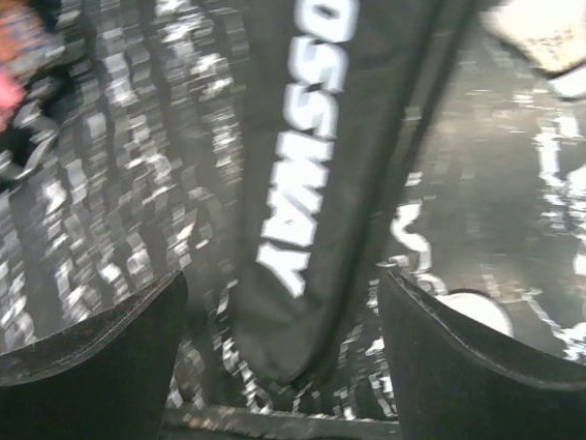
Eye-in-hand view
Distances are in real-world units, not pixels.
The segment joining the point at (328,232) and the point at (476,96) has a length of 17.3 centimetres.
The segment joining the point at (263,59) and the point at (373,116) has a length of 12.8 centimetres.
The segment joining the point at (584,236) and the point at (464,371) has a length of 32.5 centimetres.
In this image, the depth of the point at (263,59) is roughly 43.9 centimetres.
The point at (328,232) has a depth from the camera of 42.8 centimetres.
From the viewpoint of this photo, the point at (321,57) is 41.0 centimetres away.
